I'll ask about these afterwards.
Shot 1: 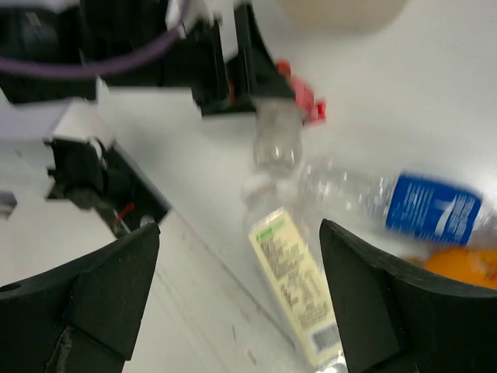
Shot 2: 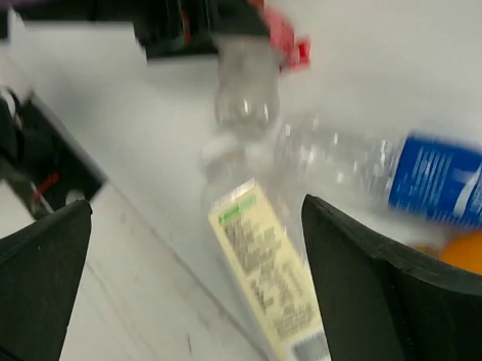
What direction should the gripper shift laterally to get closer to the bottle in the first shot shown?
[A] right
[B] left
A
